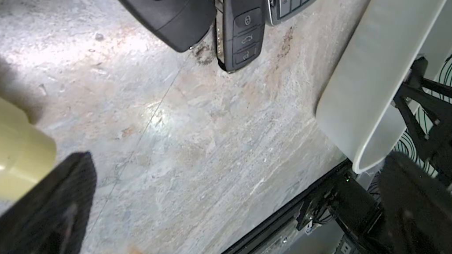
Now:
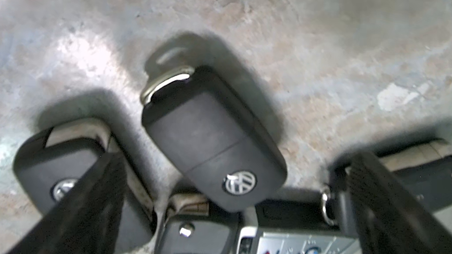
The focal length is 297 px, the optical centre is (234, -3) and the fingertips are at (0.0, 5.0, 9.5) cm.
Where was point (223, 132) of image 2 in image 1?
out of view
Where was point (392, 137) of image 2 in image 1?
out of view
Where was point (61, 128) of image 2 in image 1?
out of view
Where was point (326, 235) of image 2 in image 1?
out of view
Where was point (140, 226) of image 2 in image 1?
[208, 3]
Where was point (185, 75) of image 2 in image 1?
out of view
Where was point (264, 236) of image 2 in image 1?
out of view
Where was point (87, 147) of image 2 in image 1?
out of view
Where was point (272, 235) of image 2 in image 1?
out of view
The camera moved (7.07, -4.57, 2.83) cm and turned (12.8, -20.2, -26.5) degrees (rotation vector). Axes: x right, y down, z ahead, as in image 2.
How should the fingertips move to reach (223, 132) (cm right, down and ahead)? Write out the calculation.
Same point in image 1: out of view, so can't triangulate
Estimated depth: about 10.8 cm
Right of the camera: about -0.4 cm
Down from the camera: about 4.6 cm
From the fingertips = (right, down, depth) - fingertips = (-0.4, 4.6, 10.8) - (0.0, 5.0, 9.5) = (-0.4, -0.4, 1.3) cm
Between the fingers? maybe
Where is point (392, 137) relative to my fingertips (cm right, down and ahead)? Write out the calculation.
Same point in image 1: out of view, so can't triangulate
Estimated depth: about 14.6 cm
Right of the camera: about 7.8 cm
Down from the camera: about 6.5 cm
From the fingertips = (right, down, depth) - fingertips = (7.8, 6.5, 14.6) - (0.0, 5.0, 9.5) = (7.8, 1.5, 5.1) cm
Between the fingers? no
